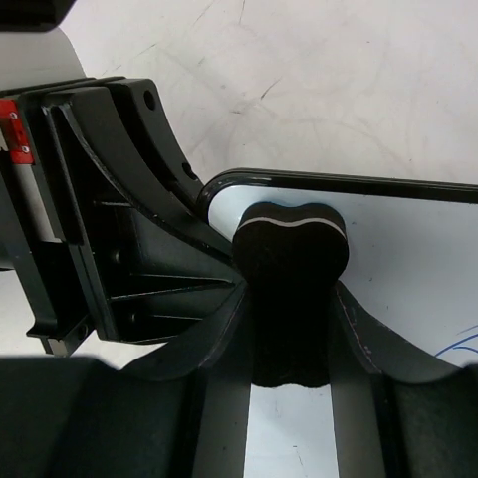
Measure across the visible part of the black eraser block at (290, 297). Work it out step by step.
Real size ≈ 6.9 cm
Endpoints: (290, 207), (290, 383)
Apparent size = 383 - 207 = 176 px
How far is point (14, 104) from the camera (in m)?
0.115
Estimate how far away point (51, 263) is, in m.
0.144
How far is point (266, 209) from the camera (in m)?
0.139
